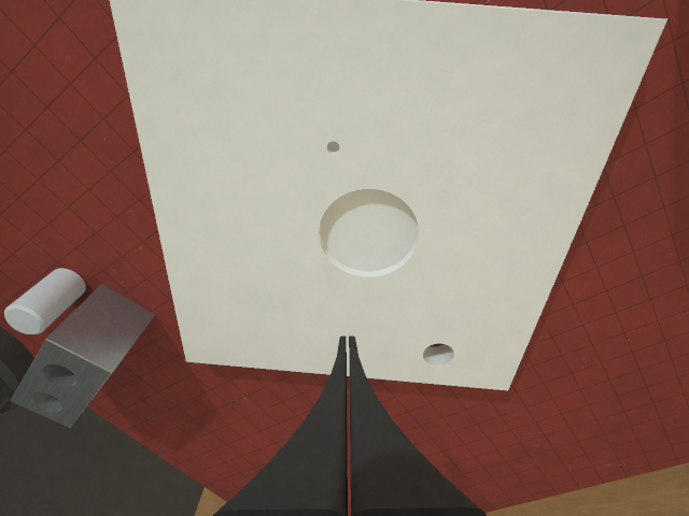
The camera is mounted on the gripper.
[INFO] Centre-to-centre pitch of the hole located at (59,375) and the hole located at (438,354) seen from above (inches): 8.2
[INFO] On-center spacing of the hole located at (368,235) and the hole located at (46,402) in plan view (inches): 8.2
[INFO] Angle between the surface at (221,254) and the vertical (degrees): 90
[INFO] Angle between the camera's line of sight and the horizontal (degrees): 58
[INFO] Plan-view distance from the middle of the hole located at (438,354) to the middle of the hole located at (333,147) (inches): 5.4
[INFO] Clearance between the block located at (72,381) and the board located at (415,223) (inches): 0.9
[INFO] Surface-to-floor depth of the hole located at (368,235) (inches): 0.2
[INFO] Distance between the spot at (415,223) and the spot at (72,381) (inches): 8.3
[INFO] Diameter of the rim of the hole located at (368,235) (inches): 1.9
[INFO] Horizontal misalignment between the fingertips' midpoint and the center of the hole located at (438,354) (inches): 3.9
